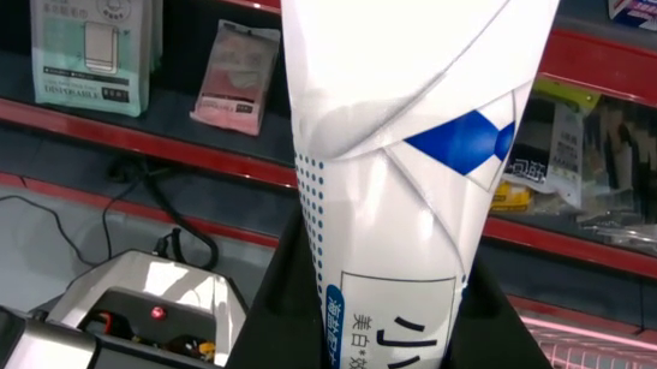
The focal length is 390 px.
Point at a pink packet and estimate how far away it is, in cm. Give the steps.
Location: (244, 53)
Edge pixels: (206, 68), (268, 83)
Size in the image = √((268 − 206)² + (83 − 68)²) = 64 px
Actual size ≈ 11.7 cm
Depth = focal length × actual size ÷ size in the image = 390 × 11.7 ÷ 64 = 71.3 cm
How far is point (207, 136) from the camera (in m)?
0.71
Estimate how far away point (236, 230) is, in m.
1.11
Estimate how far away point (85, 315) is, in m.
0.88
